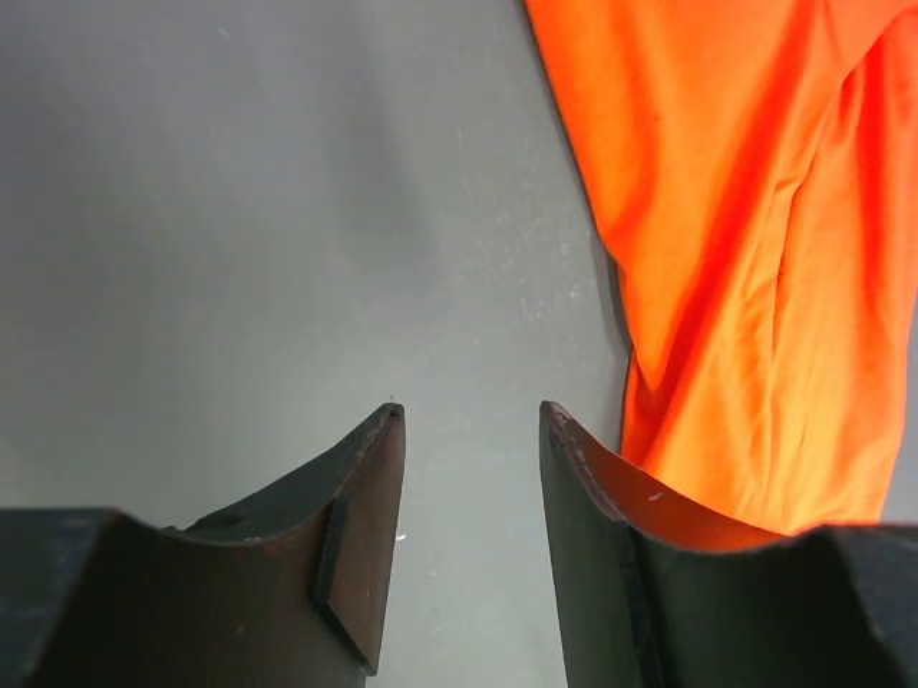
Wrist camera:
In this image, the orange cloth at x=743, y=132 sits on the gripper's right.
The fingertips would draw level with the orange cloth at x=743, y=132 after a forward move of 11.3 cm.
